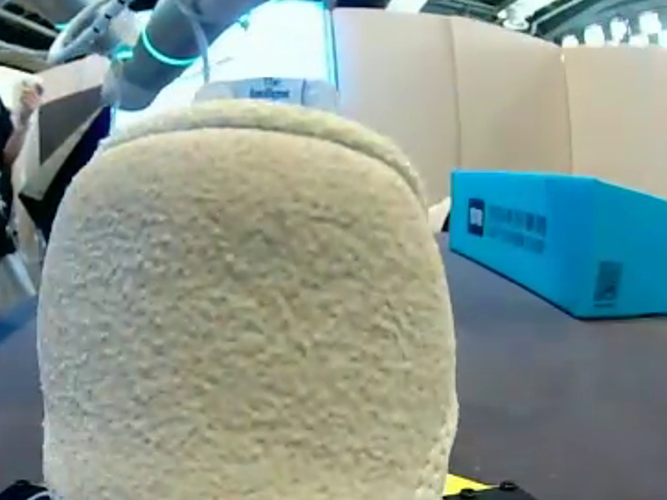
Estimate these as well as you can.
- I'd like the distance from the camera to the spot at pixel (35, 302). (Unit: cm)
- Estimated at 37.2 centimetres.
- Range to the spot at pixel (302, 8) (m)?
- Estimated at 1.627 metres.
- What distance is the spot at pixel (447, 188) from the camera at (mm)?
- About 2022 millimetres.
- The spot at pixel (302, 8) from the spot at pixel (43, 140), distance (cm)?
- About 176.0 centimetres apart.
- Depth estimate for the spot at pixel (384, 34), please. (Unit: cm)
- 185.9 centimetres or so.
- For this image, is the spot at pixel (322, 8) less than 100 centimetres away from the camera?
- No.
